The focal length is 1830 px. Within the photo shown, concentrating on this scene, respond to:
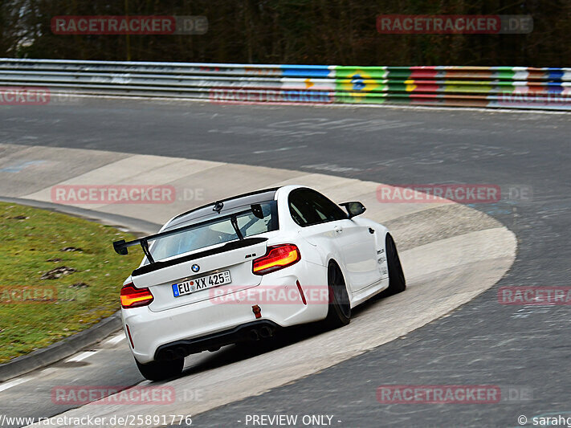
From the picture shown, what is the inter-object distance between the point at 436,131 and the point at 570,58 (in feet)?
63.0

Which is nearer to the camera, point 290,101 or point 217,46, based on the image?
point 290,101

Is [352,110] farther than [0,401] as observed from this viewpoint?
Yes

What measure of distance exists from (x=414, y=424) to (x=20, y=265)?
622 inches

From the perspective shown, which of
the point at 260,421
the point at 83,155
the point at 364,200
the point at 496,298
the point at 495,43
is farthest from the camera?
the point at 495,43

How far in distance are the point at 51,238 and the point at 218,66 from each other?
27.3m

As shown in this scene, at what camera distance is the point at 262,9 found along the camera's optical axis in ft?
230

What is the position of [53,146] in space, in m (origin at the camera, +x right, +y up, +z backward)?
(-5.86, 1.70, -46.26)

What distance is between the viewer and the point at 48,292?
2268 cm

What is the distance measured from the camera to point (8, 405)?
1518cm

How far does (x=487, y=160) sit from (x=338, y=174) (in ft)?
9.34

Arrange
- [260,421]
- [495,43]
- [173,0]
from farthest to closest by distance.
[173,0], [495,43], [260,421]

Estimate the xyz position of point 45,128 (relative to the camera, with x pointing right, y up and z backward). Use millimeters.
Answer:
(-6756, 2418, -51513)

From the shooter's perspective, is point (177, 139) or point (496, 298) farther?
point (177, 139)

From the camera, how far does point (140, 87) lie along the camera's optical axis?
59634 mm

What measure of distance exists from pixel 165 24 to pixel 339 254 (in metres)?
56.4

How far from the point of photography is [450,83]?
156 feet

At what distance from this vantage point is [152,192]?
3641 centimetres

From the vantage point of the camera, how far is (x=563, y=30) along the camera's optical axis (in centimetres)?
5945

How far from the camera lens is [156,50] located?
73.6 metres

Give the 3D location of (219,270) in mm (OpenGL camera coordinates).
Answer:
(-531, -453, -14751)

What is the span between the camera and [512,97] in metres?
45.0

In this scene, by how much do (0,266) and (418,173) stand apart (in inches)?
411
